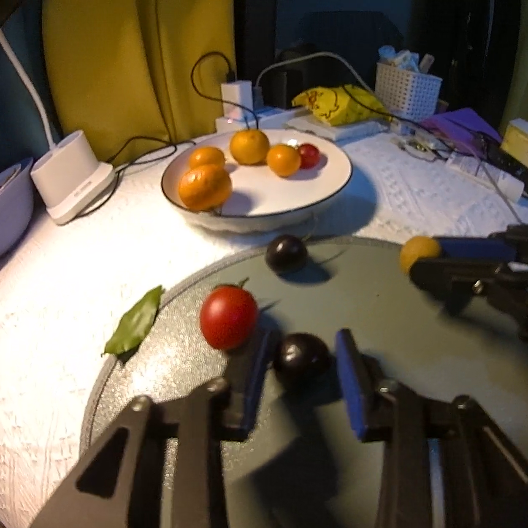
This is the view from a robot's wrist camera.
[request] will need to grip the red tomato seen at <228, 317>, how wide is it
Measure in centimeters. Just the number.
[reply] 2.9
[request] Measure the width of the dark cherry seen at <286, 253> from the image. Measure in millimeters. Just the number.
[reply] 26
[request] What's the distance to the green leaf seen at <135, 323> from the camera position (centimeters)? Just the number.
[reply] 13.7
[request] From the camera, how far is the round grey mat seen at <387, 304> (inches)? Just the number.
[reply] 6.2
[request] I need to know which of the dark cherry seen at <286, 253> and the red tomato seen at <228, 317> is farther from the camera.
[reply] dark cherry
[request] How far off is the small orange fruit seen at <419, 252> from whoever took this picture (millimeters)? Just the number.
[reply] 131
